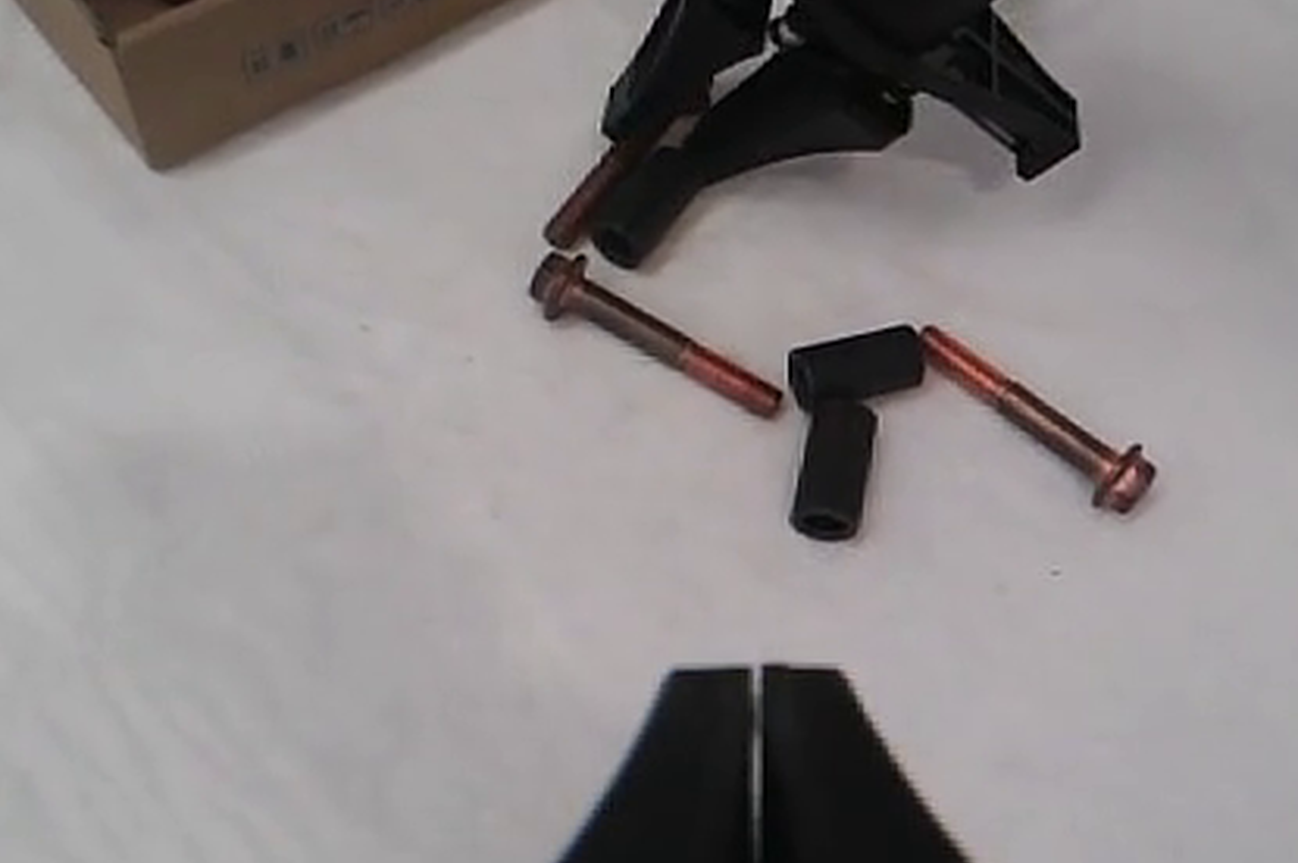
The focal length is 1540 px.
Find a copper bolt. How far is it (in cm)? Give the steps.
Position in the image: (1124, 476)
Endpoints: (960, 340), (1142, 497)
Span in pixels = sqrt((1142 - 960)^2 + (497 - 340)^2) = 240 px
Actual span ≈ 6.6 cm
Distance from the camera = focal length * actual span / span in pixels = 1540 * 6.6 / 240 = 42.4 cm
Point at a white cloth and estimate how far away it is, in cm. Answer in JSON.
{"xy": [226, 586], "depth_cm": 36.8}
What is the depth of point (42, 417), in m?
0.384
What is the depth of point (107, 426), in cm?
38.5
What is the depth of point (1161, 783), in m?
0.373
